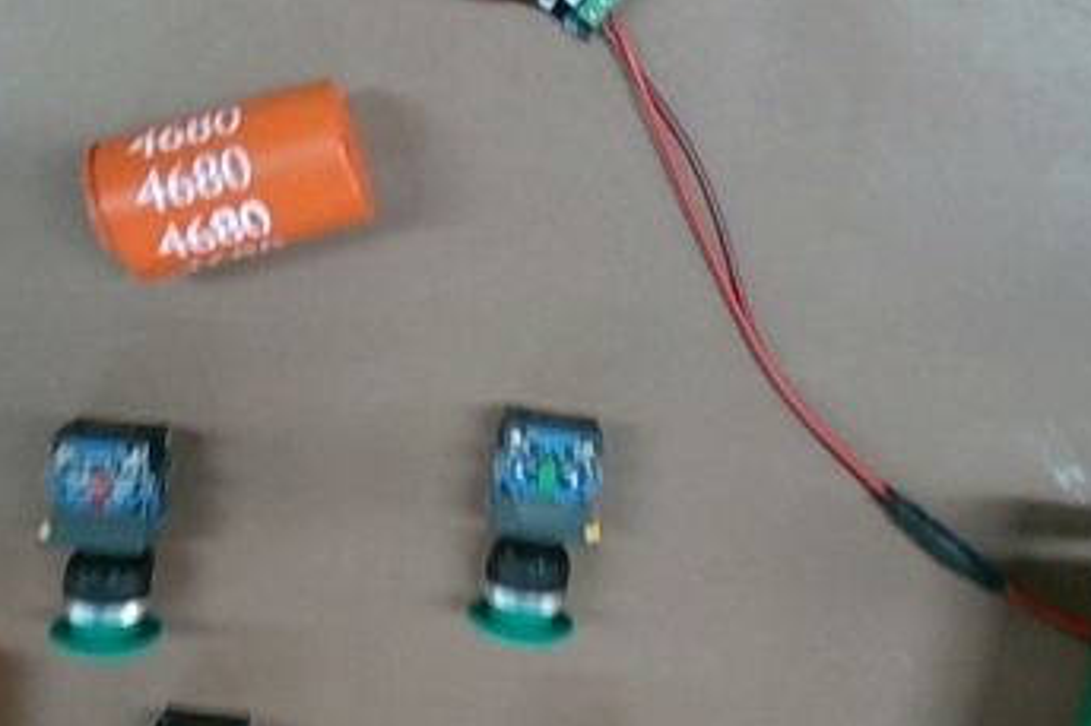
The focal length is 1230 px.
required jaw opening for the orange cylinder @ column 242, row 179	44 mm
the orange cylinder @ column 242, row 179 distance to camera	367 mm
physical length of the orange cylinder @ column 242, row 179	84 mm
